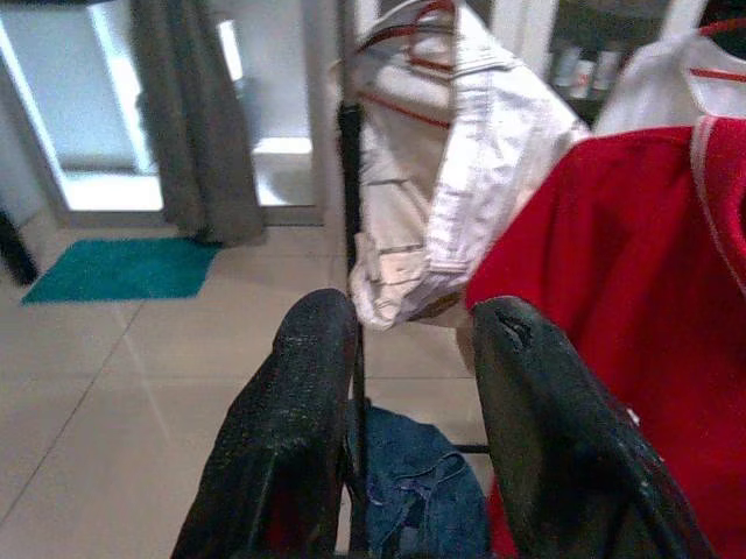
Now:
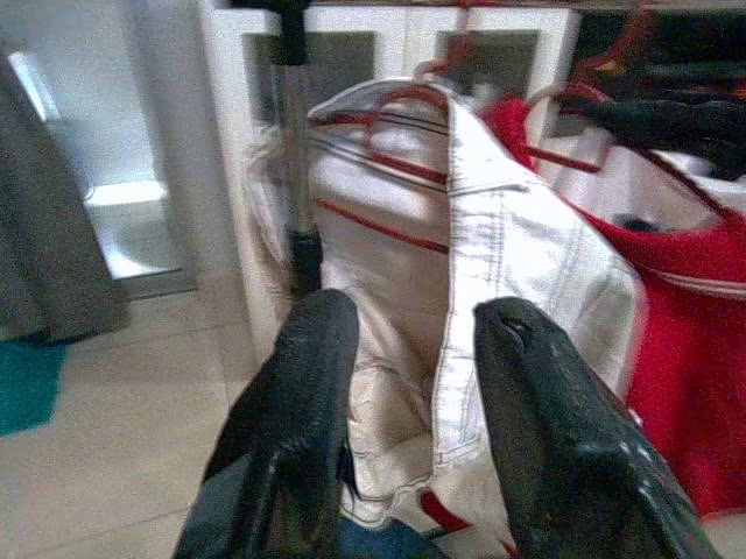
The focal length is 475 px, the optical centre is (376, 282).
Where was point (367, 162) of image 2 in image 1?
[412, 67]
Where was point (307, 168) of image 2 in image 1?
[359, 58]
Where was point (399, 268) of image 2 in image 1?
[425, 152]
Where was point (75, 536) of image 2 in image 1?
[194, 374]
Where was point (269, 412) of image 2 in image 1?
on the gripper
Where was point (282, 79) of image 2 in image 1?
out of view
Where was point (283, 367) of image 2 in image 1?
on the gripper
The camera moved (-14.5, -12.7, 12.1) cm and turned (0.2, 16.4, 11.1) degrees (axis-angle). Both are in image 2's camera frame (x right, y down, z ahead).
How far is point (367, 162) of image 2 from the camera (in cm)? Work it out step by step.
In image 1: (412, 67)
Lens distortion: small
Without the rotation = (412, 67) rotated by (-0.2, -16.4, -11.1) degrees = (231, 73)
Parallax in x = 231 − 367 = -136 px
Pixels from centre = 231 − 376 = -145 px
Depth = (focal length × move right − pixels from centre × move ahead) / parallax = (475 × (-14.5) − (-145) × 12.1) / (-136) = (-6887.5 − (-1754.5)) / (-136) = -5133 / (-136) = 37.7 cm
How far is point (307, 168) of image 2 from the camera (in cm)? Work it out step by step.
In image 1: (359, 58)
Lens distortion: small
Without the rotation = (359, 58) rotated by (-0.2, -16.4, -11.1) degrees = (172, 67)
Parallax in x = 172 − 307 = -135 px
Pixels from centre = 172 − 376 = -204 px
Depth = (focal length × move right − pixels from centre × move ahead) / parallax = (475 × (-14.5) − (-204) × 12.1) / (-135) = (-6887.5 − (-2468.4)) / (-135) = -4419.1 / (-135) = 32.7 cm
